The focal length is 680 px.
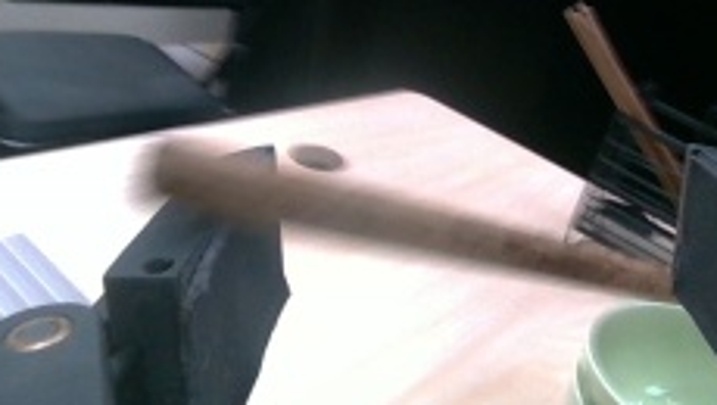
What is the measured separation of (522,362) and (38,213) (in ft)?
1.041

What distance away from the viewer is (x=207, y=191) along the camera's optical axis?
7.9 centimetres

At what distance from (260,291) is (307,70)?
66.64 inches

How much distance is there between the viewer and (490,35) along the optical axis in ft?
4.476

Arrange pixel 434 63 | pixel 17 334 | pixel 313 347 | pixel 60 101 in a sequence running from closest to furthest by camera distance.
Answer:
pixel 17 334 < pixel 313 347 < pixel 60 101 < pixel 434 63

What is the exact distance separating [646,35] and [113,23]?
1171 mm

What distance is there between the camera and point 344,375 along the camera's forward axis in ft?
1.257

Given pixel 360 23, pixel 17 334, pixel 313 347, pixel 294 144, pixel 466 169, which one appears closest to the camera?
pixel 17 334

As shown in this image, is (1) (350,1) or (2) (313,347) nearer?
(2) (313,347)

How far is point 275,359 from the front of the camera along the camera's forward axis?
14.99 inches

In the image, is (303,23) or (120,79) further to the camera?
(303,23)

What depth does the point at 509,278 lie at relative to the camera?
506mm

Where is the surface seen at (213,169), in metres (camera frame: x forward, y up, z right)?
(0.079, 0.004, -0.016)

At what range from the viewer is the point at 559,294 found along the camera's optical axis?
50.4 centimetres

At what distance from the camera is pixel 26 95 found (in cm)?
104.6

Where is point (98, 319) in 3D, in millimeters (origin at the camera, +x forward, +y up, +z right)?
(70, -11, -25)

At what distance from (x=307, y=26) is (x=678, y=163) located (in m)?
1.310

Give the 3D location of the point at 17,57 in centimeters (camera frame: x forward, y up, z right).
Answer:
(114.3, 24.1, -55.9)

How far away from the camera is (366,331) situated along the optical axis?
0.418 metres

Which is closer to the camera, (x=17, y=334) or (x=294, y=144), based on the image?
(x=17, y=334)

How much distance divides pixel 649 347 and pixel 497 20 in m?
1.090

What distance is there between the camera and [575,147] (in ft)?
4.227

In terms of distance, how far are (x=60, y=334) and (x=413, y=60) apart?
1.509 m
